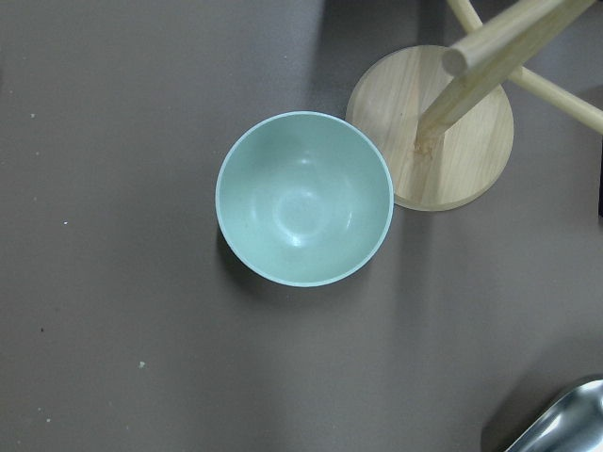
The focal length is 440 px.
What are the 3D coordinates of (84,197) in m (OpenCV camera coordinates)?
(-0.191, -0.024, 0.380)

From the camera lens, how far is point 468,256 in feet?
1.26

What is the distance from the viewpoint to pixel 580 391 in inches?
13.76

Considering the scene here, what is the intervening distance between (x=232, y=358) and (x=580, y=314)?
0.31m

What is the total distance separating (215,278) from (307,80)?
19.6 cm

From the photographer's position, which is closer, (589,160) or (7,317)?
(7,317)

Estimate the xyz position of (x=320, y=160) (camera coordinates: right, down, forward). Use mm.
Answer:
(15, -54, 367)

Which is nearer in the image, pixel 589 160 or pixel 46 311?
pixel 46 311

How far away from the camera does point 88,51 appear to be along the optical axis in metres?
0.39

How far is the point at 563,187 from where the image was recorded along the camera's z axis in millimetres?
393

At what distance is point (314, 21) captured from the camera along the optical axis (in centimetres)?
40.3

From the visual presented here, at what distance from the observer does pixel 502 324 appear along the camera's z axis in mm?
379

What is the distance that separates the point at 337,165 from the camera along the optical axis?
14.33 inches

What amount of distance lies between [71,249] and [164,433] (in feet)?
0.57

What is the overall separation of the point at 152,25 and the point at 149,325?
270 mm

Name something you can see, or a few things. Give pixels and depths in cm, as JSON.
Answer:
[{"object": "green bowl", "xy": [303, 198], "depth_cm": 37.5}, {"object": "wooden stand", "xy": [434, 132], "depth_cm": 36.3}]

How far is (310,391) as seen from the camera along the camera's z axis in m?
0.37
